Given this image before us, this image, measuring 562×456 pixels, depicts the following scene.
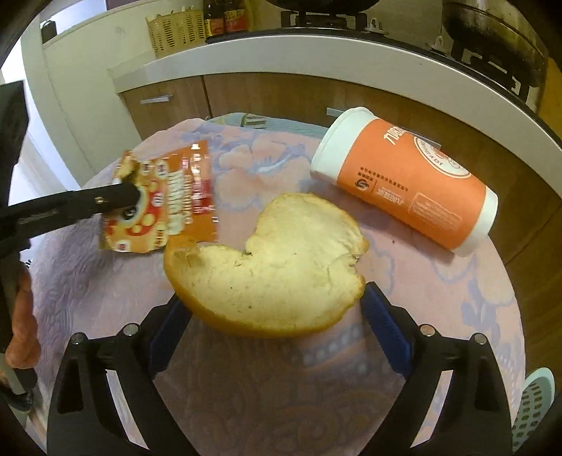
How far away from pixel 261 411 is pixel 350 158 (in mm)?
149

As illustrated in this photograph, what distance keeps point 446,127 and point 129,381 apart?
0.302m

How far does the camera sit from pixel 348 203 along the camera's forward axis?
151 mm

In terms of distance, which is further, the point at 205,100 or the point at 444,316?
the point at 205,100

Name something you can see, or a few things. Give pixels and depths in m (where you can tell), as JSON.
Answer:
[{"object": "wrapper", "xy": [164, 210], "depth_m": 0.142}, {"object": "yellow basket", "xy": [176, 31]}, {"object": "peel", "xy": [267, 267], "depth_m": 0.116}, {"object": "cup", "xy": [404, 179], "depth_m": 0.104}]

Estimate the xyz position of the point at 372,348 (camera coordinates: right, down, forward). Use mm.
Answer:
(50, 65, 96)

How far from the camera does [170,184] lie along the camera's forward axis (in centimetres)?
14.5

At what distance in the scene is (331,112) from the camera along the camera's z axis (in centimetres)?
23.1

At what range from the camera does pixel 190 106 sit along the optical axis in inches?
13.93

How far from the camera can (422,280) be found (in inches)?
4.46

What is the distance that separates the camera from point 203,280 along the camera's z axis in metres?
0.100

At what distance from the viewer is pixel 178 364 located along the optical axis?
9.7cm

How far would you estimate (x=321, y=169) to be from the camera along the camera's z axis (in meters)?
0.125

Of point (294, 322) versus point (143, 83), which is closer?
point (294, 322)

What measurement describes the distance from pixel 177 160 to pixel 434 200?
0.577 ft

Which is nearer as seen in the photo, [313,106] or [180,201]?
[180,201]

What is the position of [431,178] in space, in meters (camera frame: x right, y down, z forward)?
(0.085, -0.028, 0.098)

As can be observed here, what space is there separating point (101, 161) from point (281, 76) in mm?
618
